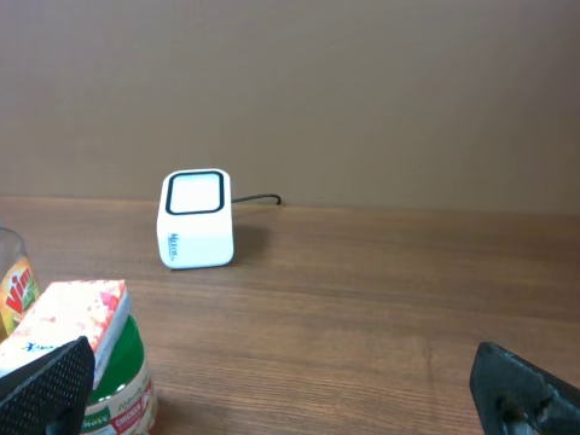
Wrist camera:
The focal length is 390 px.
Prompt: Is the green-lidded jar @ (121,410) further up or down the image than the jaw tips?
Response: down

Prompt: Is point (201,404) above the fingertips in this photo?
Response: no

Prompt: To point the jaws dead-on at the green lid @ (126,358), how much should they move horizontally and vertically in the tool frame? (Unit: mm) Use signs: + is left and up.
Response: (+100, -113)

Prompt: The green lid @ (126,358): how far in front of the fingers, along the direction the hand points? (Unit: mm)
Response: 115

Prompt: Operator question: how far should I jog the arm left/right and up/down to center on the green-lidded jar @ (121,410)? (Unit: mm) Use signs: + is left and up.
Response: (+102, -141)

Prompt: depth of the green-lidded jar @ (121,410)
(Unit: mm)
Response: 244

